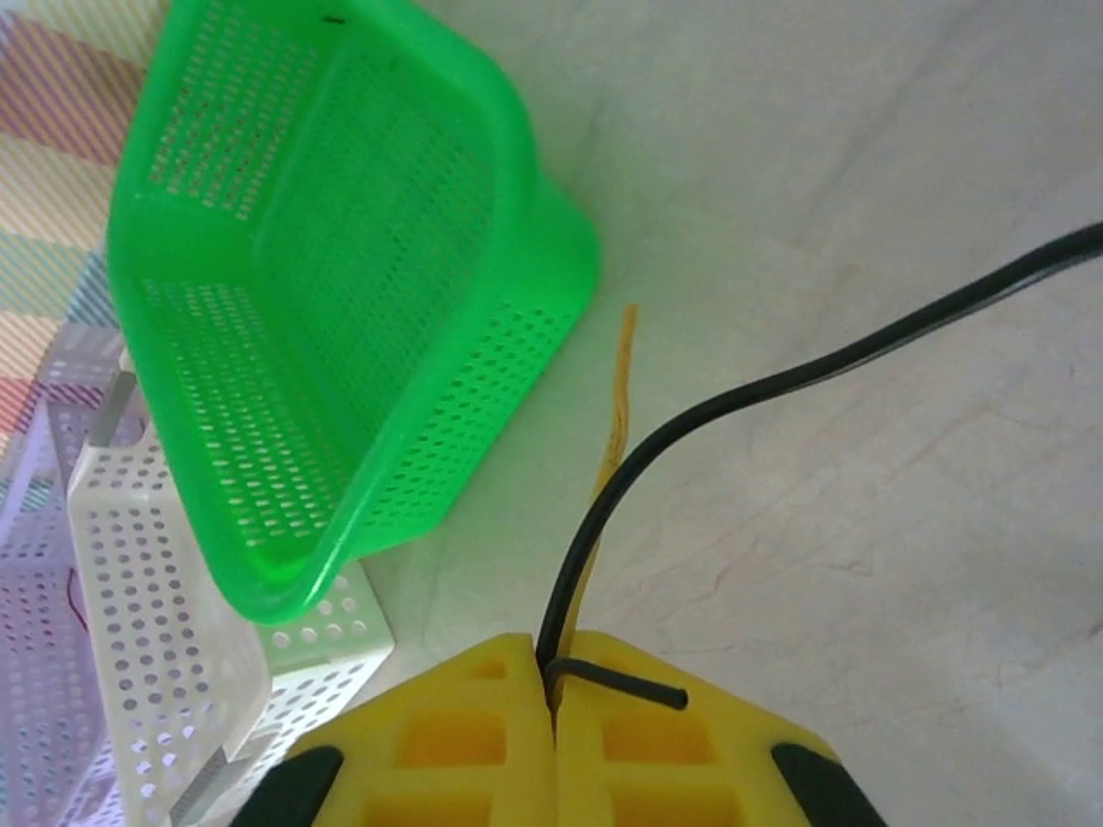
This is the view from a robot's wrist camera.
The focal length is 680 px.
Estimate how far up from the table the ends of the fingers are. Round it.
17 cm
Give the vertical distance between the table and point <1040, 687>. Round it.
0 cm
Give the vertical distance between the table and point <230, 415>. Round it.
7 cm
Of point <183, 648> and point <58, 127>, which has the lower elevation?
Point <183, 648>
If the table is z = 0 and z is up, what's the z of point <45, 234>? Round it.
11 cm
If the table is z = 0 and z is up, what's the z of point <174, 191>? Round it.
7 cm
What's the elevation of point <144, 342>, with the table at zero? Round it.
9 cm
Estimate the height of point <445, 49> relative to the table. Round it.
10 cm
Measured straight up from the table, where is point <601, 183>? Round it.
0 cm
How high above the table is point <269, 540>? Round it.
7 cm
